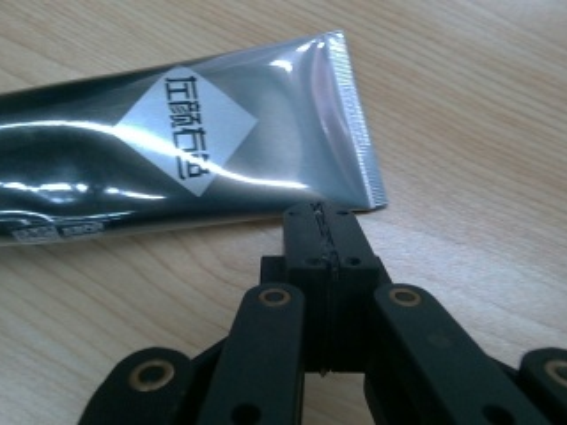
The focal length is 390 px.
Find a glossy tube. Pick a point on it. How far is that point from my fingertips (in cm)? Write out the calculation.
Where the fingertips would meet: pixel (313, 234), depth ≈ 11.2 cm
Glossy tube: pixel (217, 139), depth ≈ 11.0 cm
Forward = object depth - fingertip depth = 11.0 - 11.2 = -0.2 cm
Right of the fingertips ≈ -2.8 cm
Down from the fingertips ≈ -2.7 cm
Straight-line distance = √(forward² + right² + down²) = √((-0.2)² + (-2.8)² + (-2.7)²) = 3.9 cm
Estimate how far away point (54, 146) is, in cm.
10.1
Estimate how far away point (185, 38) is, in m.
0.14
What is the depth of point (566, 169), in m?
0.12
